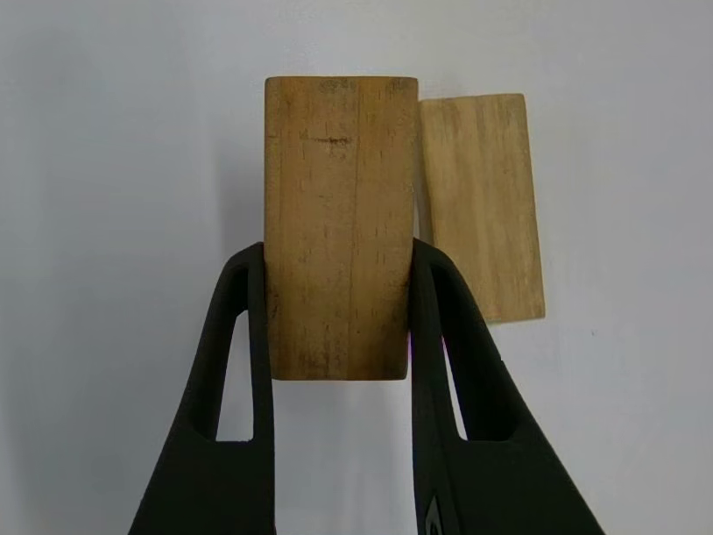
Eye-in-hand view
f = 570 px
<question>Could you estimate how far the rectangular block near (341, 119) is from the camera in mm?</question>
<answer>116</answer>
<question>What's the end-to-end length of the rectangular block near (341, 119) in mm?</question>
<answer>64</answer>
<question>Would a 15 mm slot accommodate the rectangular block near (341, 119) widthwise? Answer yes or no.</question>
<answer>no</answer>
